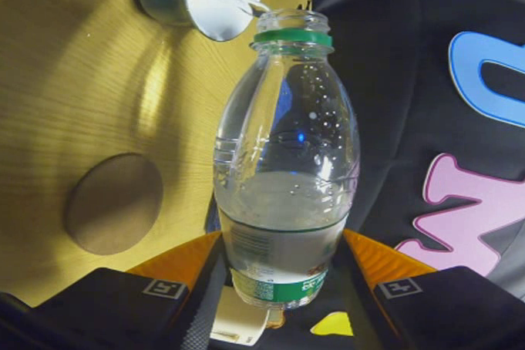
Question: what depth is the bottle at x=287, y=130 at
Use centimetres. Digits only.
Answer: 9.1

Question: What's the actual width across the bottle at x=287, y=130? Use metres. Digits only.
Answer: 0.062

